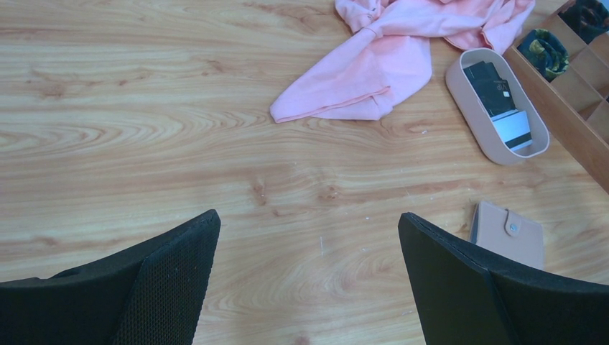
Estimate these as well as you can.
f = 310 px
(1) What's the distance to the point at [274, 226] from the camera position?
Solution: 36.2 cm
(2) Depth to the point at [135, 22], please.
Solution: 40.0 cm
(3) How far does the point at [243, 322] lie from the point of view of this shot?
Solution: 32.0 cm
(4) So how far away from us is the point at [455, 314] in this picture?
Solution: 9.0 cm
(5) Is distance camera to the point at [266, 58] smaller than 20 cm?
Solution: no
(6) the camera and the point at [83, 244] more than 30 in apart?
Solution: no
